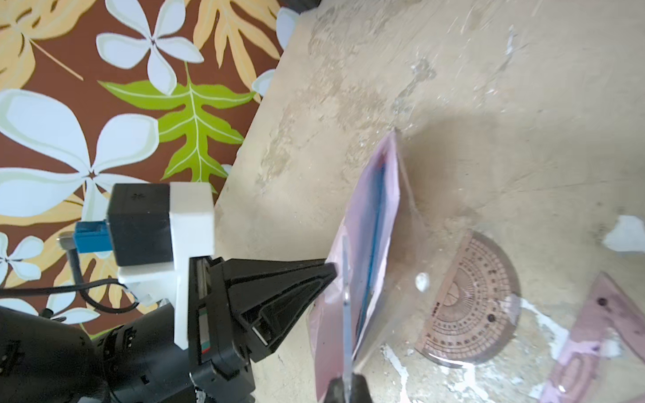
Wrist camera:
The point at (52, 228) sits 53 cm from the camera.
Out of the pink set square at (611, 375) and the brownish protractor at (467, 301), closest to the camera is the pink set square.
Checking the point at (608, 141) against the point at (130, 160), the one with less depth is the point at (608, 141).
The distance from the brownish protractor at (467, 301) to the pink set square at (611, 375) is 8 cm.
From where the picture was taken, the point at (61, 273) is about 56 cm away.
